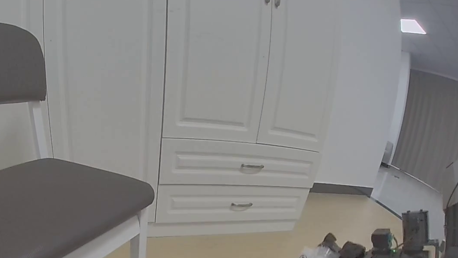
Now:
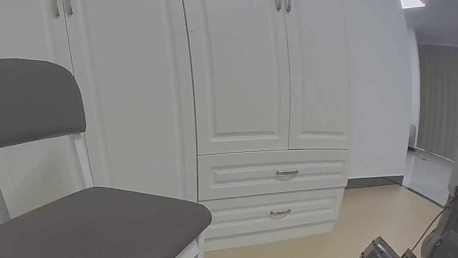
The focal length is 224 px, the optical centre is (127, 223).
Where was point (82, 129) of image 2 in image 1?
[42, 97]
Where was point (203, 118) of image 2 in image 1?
[171, 101]
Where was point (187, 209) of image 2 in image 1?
[132, 185]
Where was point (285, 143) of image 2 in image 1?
[254, 137]
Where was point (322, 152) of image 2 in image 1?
[290, 151]
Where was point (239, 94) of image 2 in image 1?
[212, 82]
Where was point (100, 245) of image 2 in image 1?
[32, 212]
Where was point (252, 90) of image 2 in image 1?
[226, 80]
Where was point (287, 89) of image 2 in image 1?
[262, 83]
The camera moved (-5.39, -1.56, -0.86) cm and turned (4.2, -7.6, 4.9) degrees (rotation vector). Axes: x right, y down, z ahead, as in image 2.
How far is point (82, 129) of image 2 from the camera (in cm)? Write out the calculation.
Match in image 1: (42, 97)
Lens distortion: too large to triangulate
Depth ~ 58.5 cm
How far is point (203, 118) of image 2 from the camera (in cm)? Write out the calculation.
Match in image 1: (171, 101)
Lens distortion: too large to triangulate
Depth ~ 73.1 cm
